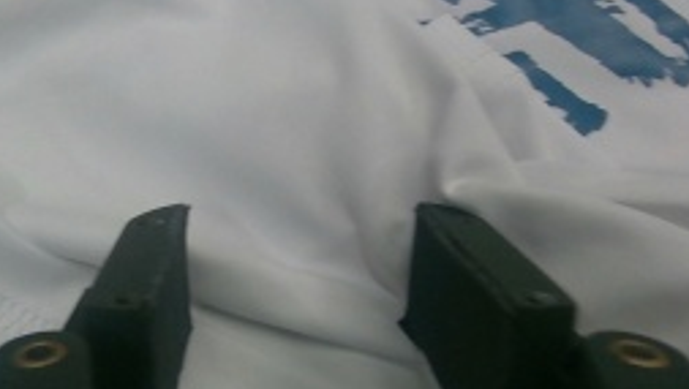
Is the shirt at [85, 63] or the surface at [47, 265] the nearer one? surface at [47, 265]
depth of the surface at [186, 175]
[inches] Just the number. 4.2
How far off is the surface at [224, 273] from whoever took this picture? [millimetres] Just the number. 94
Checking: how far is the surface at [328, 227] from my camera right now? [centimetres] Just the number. 10.1
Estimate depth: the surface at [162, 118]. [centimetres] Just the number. 11.2
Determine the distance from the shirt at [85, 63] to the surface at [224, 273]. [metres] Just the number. 0.062
